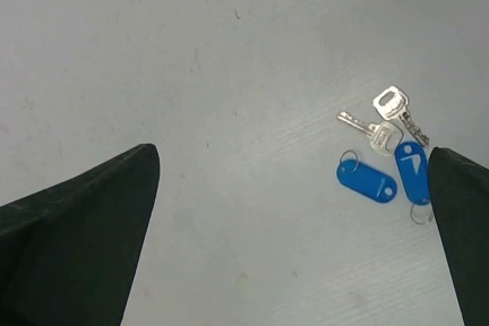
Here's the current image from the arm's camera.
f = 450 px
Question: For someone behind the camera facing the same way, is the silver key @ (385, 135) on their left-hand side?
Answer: no

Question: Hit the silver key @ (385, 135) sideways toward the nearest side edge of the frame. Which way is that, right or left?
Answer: right

